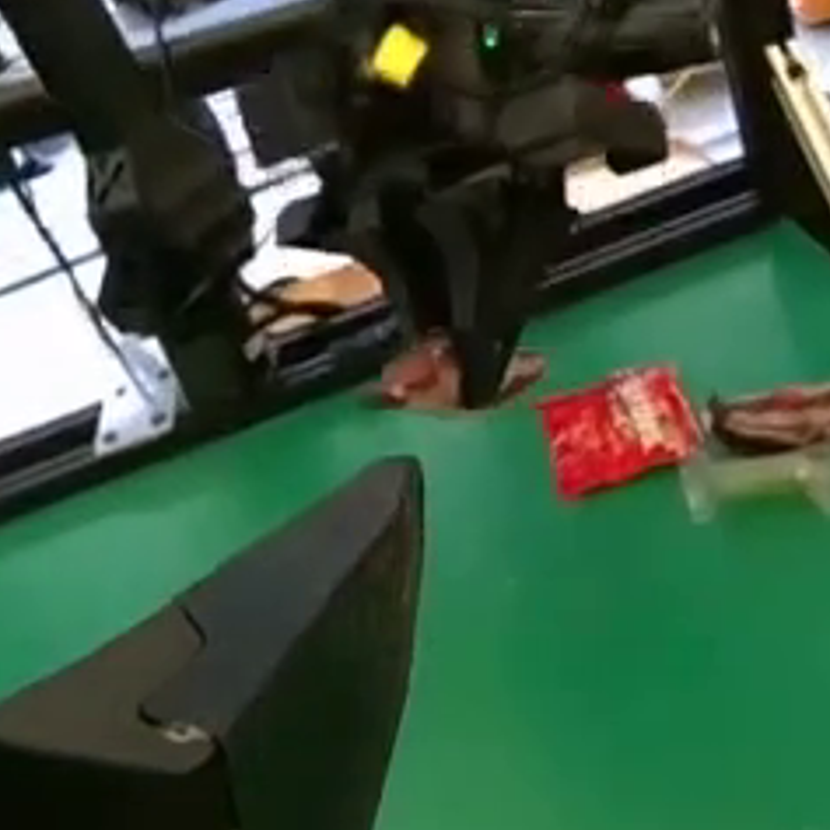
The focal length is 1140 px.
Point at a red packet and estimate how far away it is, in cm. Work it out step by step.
Position in the image: (621, 432)
Edge pixels: (551, 452), (687, 404)
Size in pixels = √((687 - 551)² + (452 - 404)²) = 144 px
Real size ≈ 7.0 cm
Distance from the camera = focal length × real size / size in pixels = 1140 × 7.0 / 144 = 55.4 cm
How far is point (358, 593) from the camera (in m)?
0.083
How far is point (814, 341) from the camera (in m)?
0.577
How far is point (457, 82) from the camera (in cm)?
41.1
